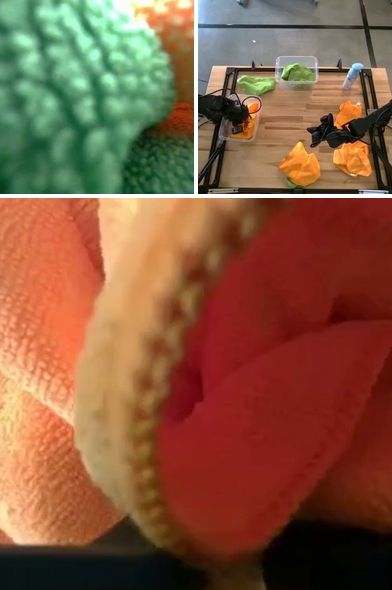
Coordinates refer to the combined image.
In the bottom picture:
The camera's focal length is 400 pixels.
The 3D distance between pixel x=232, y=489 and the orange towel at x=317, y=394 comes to 2.7 cm.
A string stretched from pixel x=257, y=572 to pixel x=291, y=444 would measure 2.4 cm.
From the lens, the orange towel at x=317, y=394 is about 7.7 cm away.
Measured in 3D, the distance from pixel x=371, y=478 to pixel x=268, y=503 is 1.8 cm.
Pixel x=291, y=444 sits 6.9 cm from the camera.
